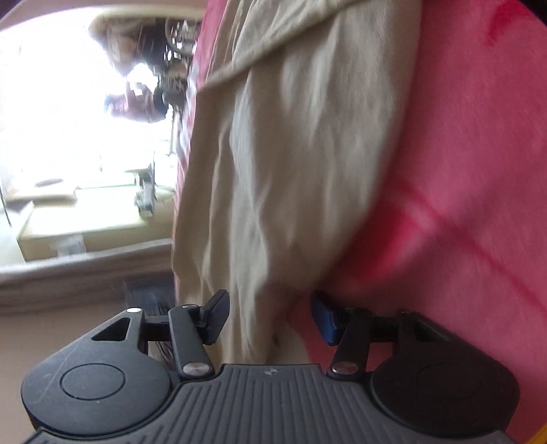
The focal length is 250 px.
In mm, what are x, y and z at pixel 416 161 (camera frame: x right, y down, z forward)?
(57, -29, 86)

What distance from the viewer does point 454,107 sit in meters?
0.067

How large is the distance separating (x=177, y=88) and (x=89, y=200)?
1.266m

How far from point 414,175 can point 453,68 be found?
0.049m

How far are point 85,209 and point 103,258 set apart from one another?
29.88 inches

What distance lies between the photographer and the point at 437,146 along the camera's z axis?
77 millimetres

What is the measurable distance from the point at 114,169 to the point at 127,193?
607 millimetres

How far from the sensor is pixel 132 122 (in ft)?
6.922

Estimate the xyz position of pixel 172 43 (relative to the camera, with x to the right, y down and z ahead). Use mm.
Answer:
(-635, -1204, 1160)

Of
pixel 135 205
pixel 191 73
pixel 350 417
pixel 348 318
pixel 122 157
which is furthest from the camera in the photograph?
pixel 122 157

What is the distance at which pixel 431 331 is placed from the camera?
0.233ft

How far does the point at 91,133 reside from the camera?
2.120 m

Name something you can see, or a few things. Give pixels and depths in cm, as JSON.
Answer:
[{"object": "ledge", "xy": [85, 222], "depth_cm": 161.3}, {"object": "red bedspread", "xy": [462, 171], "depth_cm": 7.1}]

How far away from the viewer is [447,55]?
6.2 centimetres

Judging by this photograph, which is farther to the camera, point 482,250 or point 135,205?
point 135,205

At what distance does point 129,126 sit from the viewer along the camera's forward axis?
7.501 feet

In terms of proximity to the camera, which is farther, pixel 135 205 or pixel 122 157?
pixel 122 157

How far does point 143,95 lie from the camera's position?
2.010 metres
